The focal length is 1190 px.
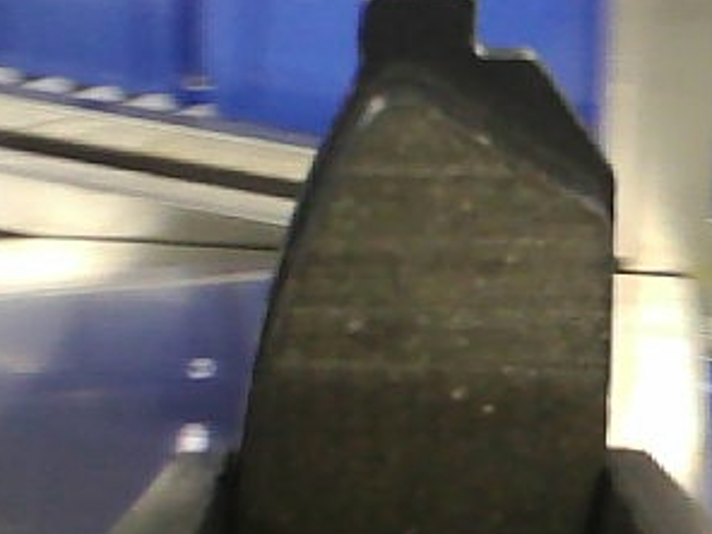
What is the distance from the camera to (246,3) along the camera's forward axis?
74.2 cm

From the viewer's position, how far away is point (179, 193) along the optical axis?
0.725 m

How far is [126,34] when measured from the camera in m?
0.811

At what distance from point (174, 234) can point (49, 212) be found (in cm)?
7.7

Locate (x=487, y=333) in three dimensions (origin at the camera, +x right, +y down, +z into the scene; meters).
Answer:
(0.013, 0.007, 0.117)

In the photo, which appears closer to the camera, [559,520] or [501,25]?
[559,520]

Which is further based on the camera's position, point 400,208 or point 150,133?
point 150,133

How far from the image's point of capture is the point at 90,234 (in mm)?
733

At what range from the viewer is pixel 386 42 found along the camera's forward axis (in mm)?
119

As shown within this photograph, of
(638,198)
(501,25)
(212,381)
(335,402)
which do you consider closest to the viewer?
(335,402)

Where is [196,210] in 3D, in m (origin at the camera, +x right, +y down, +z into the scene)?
(-0.094, -0.034, 0.715)

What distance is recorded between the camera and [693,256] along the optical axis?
671 mm

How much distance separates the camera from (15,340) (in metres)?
0.636

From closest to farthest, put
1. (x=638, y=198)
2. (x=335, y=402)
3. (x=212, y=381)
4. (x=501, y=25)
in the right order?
(x=335, y=402)
(x=212, y=381)
(x=638, y=198)
(x=501, y=25)

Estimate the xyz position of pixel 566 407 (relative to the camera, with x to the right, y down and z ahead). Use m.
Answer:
(0.021, 0.014, 0.116)

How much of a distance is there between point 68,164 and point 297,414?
650 millimetres

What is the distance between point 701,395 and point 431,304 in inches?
19.40

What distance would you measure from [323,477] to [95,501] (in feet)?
1.410

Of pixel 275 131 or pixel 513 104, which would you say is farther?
pixel 275 131

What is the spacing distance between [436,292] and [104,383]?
503 mm

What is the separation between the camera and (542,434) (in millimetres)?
115

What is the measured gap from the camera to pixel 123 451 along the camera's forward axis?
552 mm

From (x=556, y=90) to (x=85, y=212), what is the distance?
610mm
